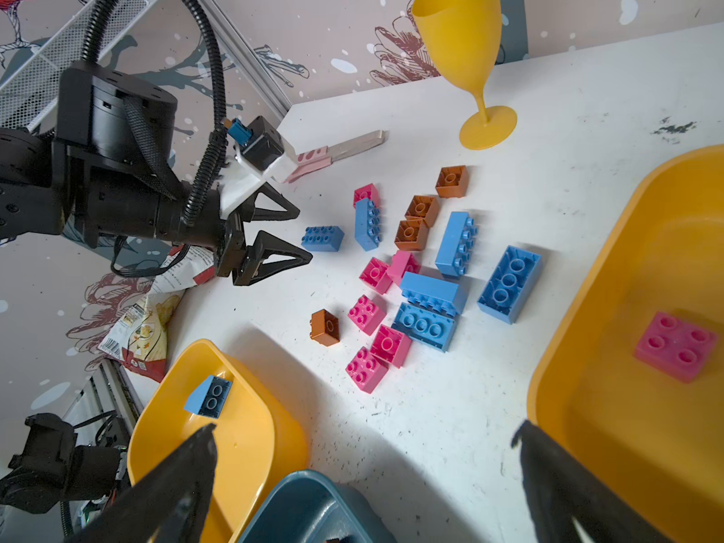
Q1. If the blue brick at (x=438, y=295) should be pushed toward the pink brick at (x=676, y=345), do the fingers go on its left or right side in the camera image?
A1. left

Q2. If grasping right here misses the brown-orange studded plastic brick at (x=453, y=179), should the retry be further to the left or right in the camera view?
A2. right

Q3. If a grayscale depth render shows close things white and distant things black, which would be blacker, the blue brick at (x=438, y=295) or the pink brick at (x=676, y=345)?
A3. the blue brick

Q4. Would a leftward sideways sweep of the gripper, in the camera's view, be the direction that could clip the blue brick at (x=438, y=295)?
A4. no

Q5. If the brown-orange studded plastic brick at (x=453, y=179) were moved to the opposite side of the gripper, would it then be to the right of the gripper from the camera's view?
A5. no

